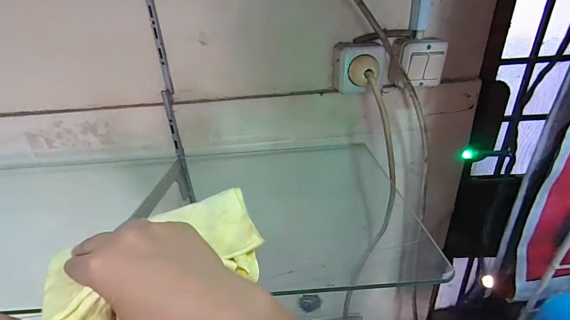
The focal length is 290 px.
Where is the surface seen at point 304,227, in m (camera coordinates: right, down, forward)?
(0.037, 0.131, 0.550)

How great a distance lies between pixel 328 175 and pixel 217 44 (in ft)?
0.902

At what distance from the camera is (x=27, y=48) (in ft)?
1.478

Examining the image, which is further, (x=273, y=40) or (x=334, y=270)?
(x=334, y=270)

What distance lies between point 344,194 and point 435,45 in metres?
0.264

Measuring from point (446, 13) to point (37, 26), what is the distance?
60.4 cm

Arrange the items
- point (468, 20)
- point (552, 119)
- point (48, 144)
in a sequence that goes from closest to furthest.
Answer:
1. point (552, 119)
2. point (468, 20)
3. point (48, 144)

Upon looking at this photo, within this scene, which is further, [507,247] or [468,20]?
[468,20]

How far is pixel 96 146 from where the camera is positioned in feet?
1.411

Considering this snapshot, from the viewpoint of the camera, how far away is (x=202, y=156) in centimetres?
45.3

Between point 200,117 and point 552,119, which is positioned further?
point 200,117

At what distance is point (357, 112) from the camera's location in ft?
1.349

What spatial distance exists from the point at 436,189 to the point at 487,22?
24.9 cm

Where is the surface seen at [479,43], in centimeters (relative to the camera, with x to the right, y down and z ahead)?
(26.9, -16.1, 39.4)

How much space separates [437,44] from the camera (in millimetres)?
355

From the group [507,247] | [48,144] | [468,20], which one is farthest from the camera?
[48,144]

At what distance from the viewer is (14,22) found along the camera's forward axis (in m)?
0.430

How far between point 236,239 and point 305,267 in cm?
35.3

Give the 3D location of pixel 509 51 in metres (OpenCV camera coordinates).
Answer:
(0.395, -0.191, 0.504)

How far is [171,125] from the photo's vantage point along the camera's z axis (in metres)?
0.413

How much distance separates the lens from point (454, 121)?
434 mm

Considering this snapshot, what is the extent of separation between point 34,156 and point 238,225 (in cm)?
39.8

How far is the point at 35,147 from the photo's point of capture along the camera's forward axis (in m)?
0.432
